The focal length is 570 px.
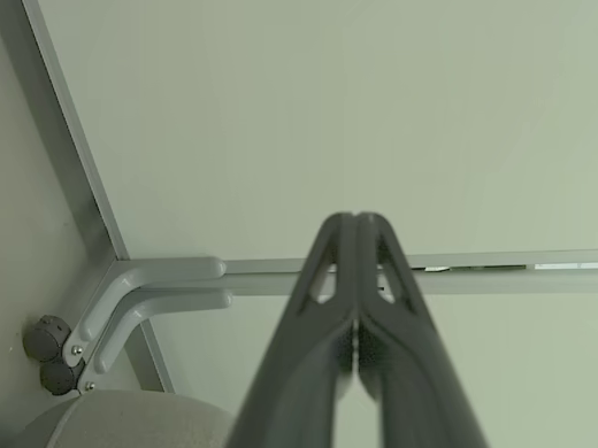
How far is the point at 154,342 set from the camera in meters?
1.073

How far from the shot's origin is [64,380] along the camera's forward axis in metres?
0.841

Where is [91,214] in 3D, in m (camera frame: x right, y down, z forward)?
(-0.354, -0.019, 0.993)

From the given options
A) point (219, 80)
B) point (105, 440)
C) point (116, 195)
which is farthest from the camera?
point (116, 195)

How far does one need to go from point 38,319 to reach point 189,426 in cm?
30.8

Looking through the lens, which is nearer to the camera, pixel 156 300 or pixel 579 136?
pixel 579 136

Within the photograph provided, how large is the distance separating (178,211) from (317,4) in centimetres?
38.9

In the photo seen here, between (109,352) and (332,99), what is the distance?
0.526 m

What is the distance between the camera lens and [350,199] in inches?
33.09

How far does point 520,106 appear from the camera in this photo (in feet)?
2.383

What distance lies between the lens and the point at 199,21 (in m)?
0.709

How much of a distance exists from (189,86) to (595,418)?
0.977 m

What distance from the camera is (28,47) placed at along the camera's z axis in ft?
2.717

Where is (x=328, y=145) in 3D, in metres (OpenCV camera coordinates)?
(0.043, -0.113, 0.793)

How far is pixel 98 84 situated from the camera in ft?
2.555

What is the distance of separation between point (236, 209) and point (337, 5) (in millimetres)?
347

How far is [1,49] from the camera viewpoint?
0.777 m

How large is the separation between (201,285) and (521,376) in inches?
23.82

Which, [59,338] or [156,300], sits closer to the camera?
[59,338]

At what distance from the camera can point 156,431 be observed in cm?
68.5

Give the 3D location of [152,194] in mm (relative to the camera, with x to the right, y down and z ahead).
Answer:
(-222, -46, 878)

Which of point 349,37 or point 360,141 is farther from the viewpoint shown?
point 360,141

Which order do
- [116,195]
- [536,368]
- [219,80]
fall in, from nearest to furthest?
[219,80] → [116,195] → [536,368]
